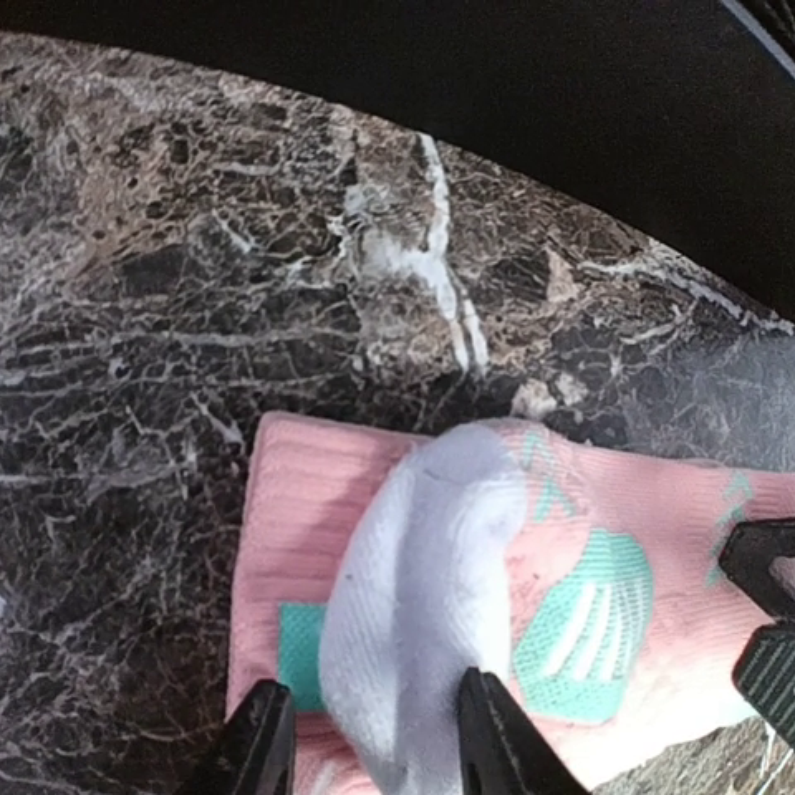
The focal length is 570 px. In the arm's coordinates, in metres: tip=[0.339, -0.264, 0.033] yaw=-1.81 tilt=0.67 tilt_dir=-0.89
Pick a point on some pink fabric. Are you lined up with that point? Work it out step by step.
Pink fabric: pixel (317, 472)
Spot straight below the gripper: (376, 696)
Error right in the picture ~ -0.007 m
Error up in the picture ~ 0.041 m
Picture right, in the arm's axes = (cos(yaw), sin(yaw)) = (cos(-1.81), sin(-1.81)) = (-0.237, -0.972)
Picture up, in the arm's axes = (-sin(yaw), cos(yaw)) = (0.972, -0.237)
Move = error right * picture right + error up * picture up = -0.007 * (-0.237, -0.972) + 0.041 * (0.972, -0.237) = (0.042, -0.003) m
New position = tip + move = (0.339, -0.264) + (0.042, -0.003) = (0.381, -0.267) m
Length of the move = sqrt(0.042**2 + (-0.003)**2) = 0.042 m
Lined up (within 0.02 m)? 0.042 >= 0.02, so no
